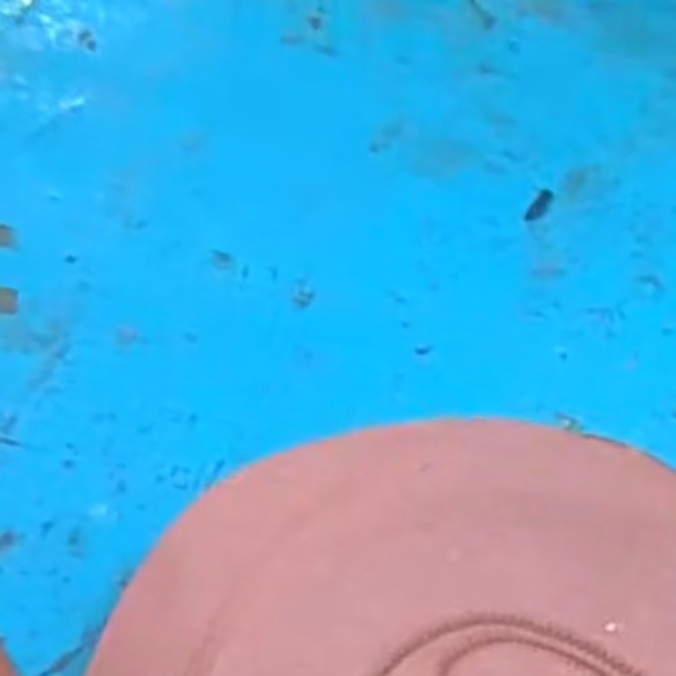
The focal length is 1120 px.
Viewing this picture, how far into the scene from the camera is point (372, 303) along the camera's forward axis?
32.7 cm

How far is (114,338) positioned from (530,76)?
154mm

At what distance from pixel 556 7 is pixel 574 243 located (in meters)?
0.088

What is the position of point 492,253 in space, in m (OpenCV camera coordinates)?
(0.046, -0.024, 0.335)

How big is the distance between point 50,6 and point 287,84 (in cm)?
8.0

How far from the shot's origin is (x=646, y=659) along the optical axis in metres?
0.223

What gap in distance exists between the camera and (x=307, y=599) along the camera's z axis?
23.4 cm

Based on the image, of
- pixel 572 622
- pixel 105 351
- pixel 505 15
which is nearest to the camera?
pixel 572 622

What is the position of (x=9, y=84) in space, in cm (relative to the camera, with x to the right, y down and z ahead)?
(-10.0, -7.6, 36.2)

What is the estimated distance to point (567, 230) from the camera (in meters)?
0.338

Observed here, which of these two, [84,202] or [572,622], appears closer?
[572,622]

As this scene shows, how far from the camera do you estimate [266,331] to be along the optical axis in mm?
324

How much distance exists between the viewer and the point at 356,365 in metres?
0.319

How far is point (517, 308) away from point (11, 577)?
0.519 ft

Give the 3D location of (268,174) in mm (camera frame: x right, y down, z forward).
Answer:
(-20, -48, 347)

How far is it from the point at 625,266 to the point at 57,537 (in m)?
0.179

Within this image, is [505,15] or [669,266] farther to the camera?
[505,15]

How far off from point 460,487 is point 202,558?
0.060m

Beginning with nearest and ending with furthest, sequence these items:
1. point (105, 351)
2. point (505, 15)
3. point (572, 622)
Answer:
point (572, 622) → point (105, 351) → point (505, 15)

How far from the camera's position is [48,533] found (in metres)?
0.296

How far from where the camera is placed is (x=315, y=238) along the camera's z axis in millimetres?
337

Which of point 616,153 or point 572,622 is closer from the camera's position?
point 572,622

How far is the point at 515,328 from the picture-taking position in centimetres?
32.3
